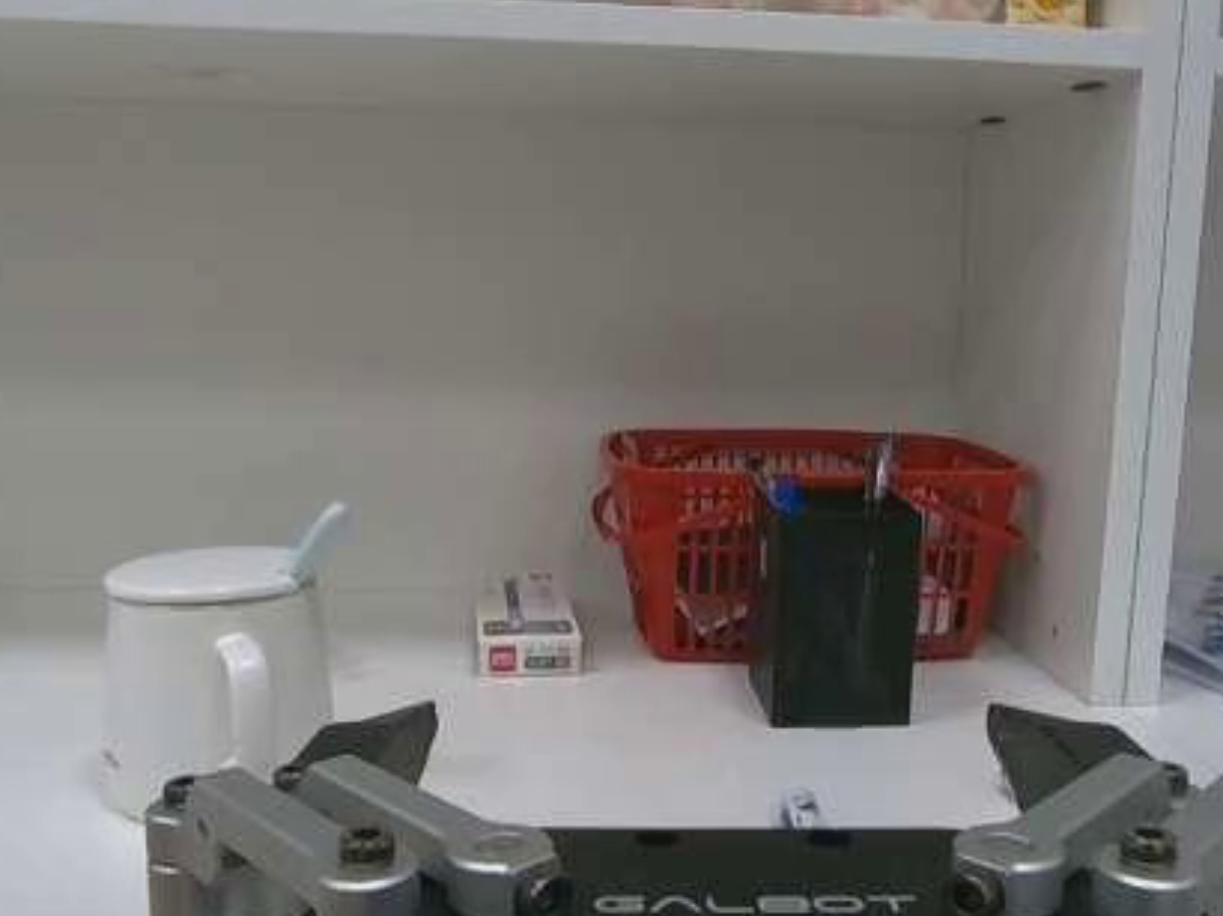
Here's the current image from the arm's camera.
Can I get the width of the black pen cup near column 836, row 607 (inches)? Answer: 3.0 in
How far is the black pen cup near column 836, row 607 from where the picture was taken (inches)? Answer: 22.3 in
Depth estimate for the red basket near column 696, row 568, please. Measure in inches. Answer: 25.6 in
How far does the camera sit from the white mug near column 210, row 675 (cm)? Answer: 44.2 cm
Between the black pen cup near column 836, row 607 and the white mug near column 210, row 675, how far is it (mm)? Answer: 285 mm
